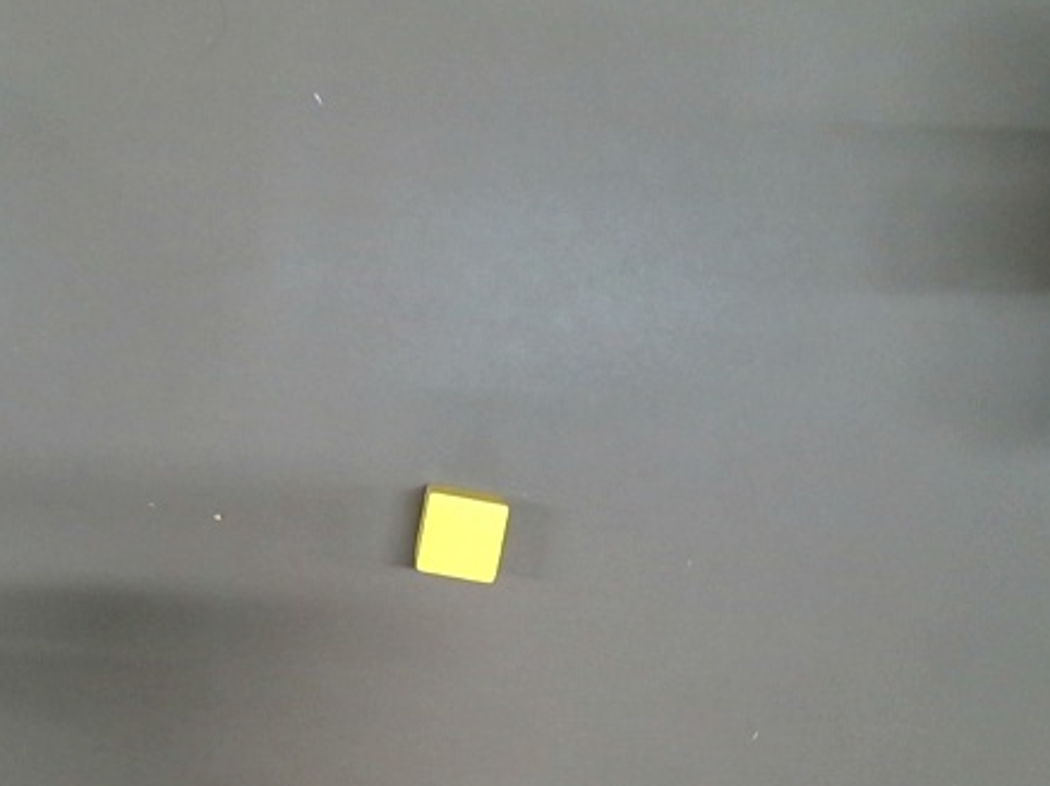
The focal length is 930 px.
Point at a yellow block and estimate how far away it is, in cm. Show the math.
Pixel: (461, 530)
Endpoints: (454, 575), (469, 493)
Span in the image = √((469 − 454)² + (575 − 493)²) = 83 px
Physical span ≈ 5.1 cm
Depth = focal length × physical span ÷ span in the image = 930 × 5.1 ÷ 83 = 57.1 cm
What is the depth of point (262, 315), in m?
0.598
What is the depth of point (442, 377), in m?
0.602
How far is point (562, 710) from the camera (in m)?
0.631
